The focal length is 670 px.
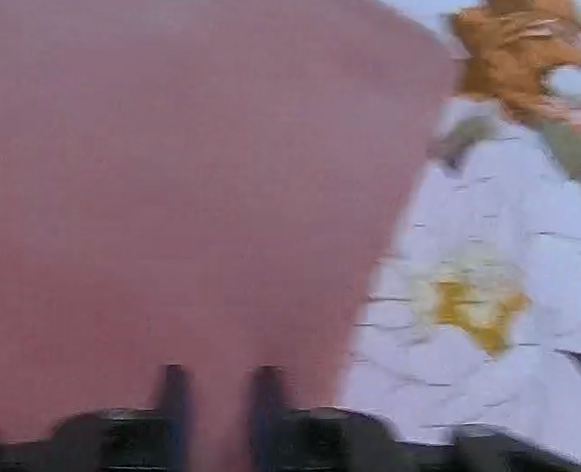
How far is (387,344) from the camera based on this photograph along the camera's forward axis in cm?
19.2

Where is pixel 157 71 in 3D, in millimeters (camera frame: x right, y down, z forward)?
(-41, -52, 206)

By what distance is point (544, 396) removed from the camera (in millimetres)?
180

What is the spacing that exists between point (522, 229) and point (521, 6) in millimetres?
143

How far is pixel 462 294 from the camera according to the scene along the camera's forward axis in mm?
203

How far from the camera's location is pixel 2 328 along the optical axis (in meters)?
0.157

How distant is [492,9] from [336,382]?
210mm

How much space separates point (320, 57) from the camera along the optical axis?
0.244m

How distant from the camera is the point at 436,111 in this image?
0.808 feet

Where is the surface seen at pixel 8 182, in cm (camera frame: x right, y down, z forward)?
(-8.0, -1.5, 18.0)

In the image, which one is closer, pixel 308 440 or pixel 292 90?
pixel 308 440

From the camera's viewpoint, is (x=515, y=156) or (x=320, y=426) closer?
(x=320, y=426)

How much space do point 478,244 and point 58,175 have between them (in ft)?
0.438

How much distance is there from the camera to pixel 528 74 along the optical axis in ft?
0.898

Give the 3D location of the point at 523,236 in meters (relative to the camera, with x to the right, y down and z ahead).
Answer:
(0.079, 0.000, 0.219)

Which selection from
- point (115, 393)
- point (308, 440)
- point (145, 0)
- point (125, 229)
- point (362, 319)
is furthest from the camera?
point (145, 0)

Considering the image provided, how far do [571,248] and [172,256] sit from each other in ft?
0.441

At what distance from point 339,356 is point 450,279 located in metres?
0.048

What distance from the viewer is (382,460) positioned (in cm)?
8.4

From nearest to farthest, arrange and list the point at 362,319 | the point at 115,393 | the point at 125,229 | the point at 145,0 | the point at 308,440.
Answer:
the point at 308,440, the point at 115,393, the point at 125,229, the point at 362,319, the point at 145,0

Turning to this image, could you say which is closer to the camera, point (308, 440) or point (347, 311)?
point (308, 440)

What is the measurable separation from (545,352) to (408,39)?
0.137m

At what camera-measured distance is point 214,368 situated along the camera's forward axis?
14.9 cm
